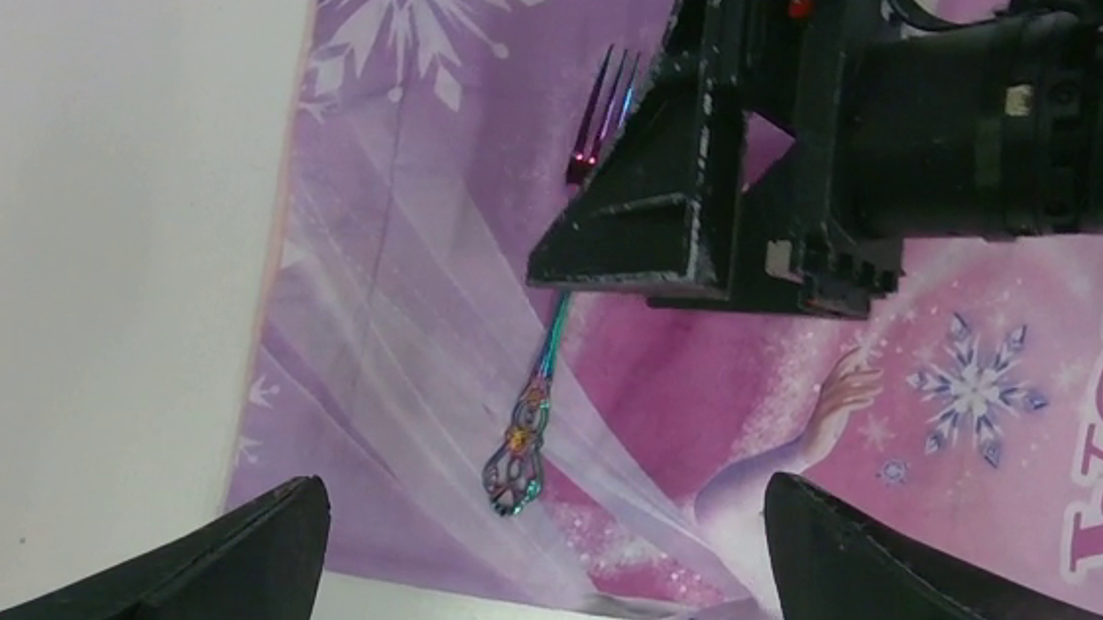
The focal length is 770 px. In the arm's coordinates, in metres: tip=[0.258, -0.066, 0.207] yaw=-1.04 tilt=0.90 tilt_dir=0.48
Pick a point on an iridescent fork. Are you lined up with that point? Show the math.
Iridescent fork: pixel (514, 475)
Where the gripper would land, going straight down: (519, 452)
Error right in the image ≈ -0.002 m
Error up in the image ≈ -0.009 m
Image right, in the arm's axes = (cos(yaw), sin(yaw)) = (cos(-1.04), sin(-1.04)) = (0.506, -0.862)
Image up, in the arm's axes = (-sin(yaw), cos(yaw)) = (0.862, 0.506)
Move = error right × image right + error up × image up = -0.002 × (0.506, -0.862) + (-0.009) × (0.862, 0.506) = (-0.009, -0.003) m
New position = tip + move = (0.258, -0.066) + (-0.009, -0.003) = (0.249, -0.069) m
Distance to move = √((-0.009)² + (-0.003)²) = 0.009 m
Lined up (within 0.02 m)? 0.009 < 0.02, so yes
